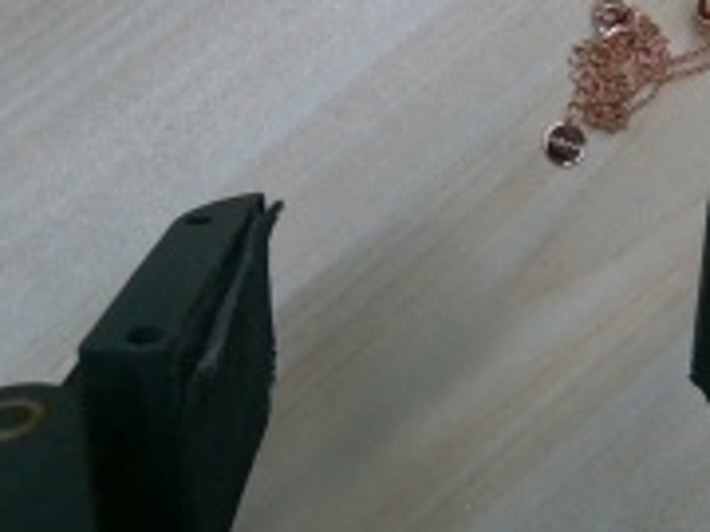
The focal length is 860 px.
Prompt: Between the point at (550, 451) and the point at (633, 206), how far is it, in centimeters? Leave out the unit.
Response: 4.1

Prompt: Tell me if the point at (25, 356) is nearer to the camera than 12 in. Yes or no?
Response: Yes.

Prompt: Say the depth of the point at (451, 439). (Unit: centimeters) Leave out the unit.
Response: 13.3

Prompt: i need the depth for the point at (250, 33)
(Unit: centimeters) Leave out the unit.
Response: 13.6

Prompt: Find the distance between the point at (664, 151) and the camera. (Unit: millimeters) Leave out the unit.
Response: 138

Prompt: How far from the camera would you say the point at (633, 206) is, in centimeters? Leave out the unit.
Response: 13.7

